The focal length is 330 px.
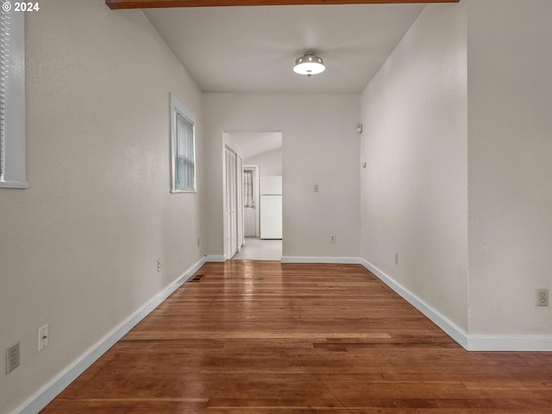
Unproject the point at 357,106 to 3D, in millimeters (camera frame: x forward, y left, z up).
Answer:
(5129, -1250, 1540)

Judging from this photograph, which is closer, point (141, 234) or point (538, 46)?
point (538, 46)

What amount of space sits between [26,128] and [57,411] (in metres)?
1.33

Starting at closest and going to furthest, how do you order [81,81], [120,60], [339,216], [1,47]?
[1,47] → [81,81] → [120,60] → [339,216]

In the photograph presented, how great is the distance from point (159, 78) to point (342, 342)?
2861mm

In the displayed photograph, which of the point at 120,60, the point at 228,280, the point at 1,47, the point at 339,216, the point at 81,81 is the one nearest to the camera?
the point at 1,47

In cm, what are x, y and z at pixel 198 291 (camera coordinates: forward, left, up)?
(357, 82, -91)

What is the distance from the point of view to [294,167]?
17.0 ft

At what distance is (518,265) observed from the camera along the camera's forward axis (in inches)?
85.4

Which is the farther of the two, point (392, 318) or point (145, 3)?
point (392, 318)

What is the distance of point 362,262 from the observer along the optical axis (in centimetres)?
503

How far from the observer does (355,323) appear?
266 cm

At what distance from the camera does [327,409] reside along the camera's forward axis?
5.24ft

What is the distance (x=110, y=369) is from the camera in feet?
6.46

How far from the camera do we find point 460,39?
2.25 meters

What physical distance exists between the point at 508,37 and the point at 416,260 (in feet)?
5.98

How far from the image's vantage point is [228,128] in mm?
5172

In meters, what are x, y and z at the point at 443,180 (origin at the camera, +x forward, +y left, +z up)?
(2.50, -1.25, 0.20)

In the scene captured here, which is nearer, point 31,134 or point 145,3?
point 31,134

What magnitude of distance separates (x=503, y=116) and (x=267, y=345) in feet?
7.07

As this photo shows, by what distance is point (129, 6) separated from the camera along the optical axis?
2.31 meters

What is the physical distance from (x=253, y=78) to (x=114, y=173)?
2.72 metres

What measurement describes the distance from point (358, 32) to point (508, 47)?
1.45 metres
